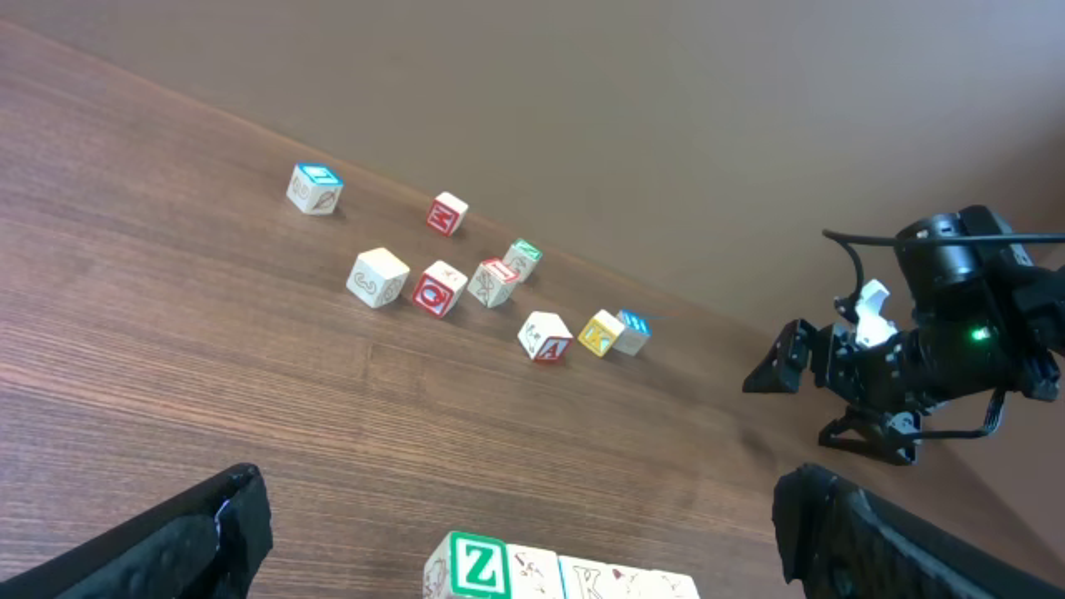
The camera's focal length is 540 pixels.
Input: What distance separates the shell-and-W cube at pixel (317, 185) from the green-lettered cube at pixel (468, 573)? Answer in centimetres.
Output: About 33.5 centimetres
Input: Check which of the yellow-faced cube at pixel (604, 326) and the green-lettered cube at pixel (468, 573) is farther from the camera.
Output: The yellow-faced cube
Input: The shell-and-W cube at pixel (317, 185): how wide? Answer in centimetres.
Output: About 4.2 centimetres
